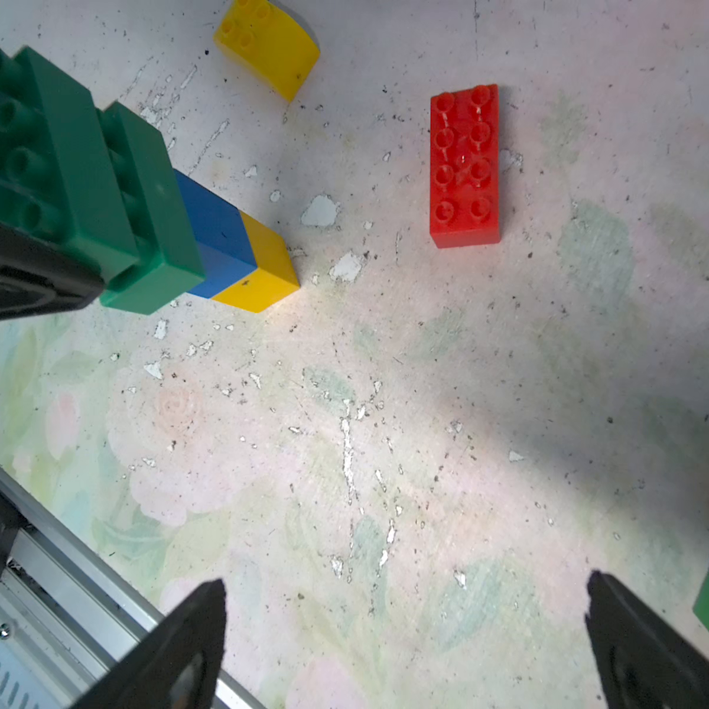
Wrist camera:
> how far r the fingers from the yellow brick at 271,282
Tell me briefly.
Roughly 161 mm.
